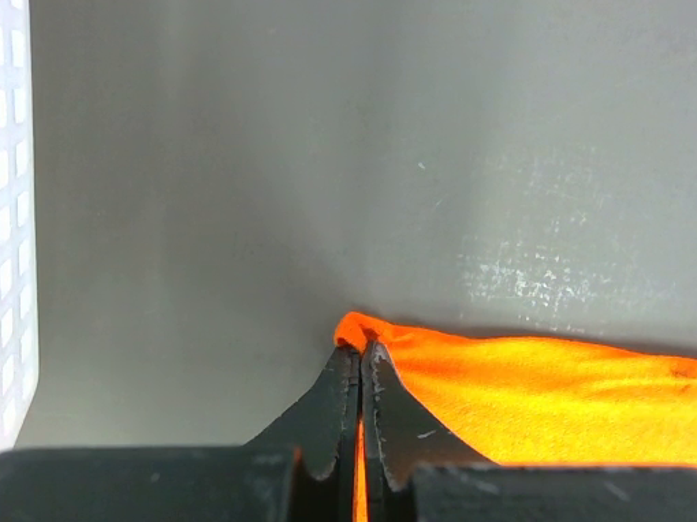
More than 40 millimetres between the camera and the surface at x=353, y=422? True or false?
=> true
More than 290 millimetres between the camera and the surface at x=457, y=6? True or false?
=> false
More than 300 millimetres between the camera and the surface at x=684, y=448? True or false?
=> false
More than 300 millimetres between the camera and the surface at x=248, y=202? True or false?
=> false
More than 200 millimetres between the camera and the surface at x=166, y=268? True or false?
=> false
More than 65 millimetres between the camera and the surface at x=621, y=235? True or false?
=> true
